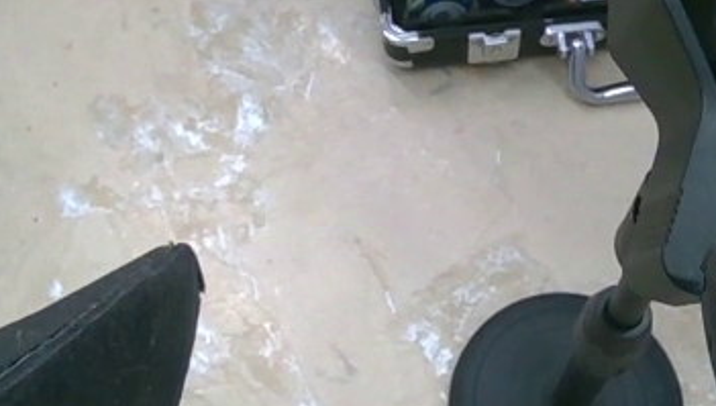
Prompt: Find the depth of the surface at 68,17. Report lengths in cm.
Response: approx. 53.6 cm

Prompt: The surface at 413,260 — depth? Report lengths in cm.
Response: approx. 45.6 cm

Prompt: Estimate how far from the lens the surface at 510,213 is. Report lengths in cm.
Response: approx. 46.2 cm

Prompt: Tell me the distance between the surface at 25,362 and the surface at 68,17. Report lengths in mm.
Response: approx. 472 mm

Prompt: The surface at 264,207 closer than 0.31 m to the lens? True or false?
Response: false

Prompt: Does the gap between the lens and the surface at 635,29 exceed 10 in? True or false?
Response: false

